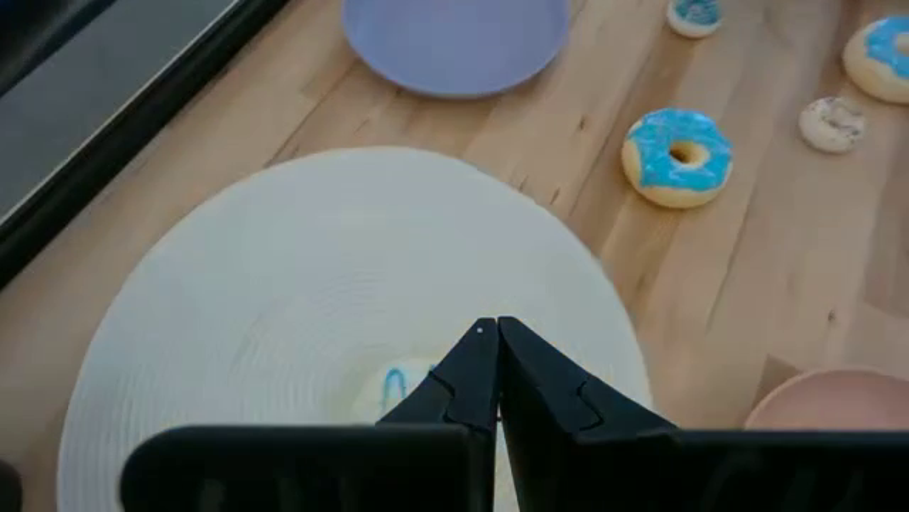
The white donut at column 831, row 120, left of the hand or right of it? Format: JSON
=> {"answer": "right"}
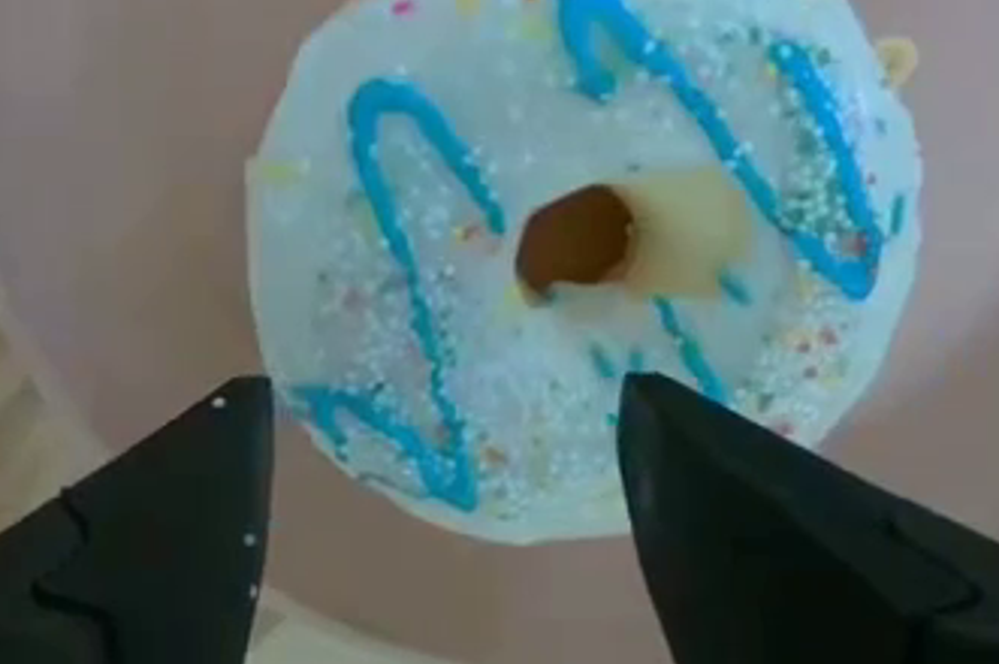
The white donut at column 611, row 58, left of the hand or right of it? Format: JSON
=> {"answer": "right"}
